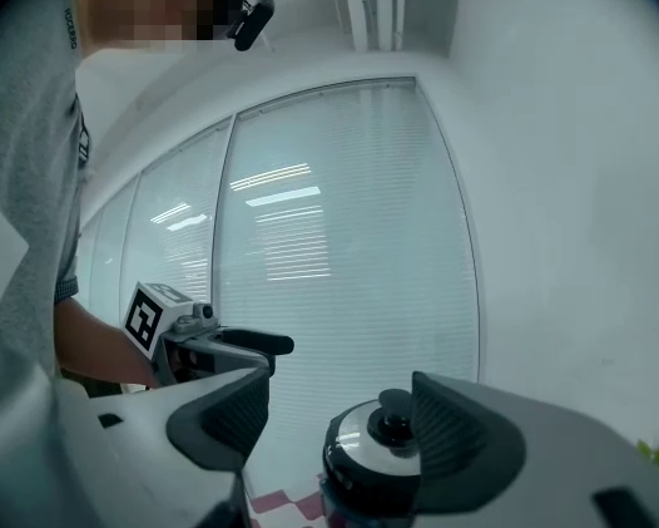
Between point [477, 365] and point [454, 134], the lens is nearest to point [477, 365].
Judging by eye, point [236, 256] is 78.5 cm from the camera.
The distance from the camera to point [207, 238] exceeds that to point [297, 406] by 22.8 cm.
In this image, the depth of point [321, 330] is roughly 64.7 cm.
The camera's distance to point [266, 317] comes out to 70.1 cm.
Taking depth into account, point [321, 330] and point [207, 238] are 69.2 cm apart.
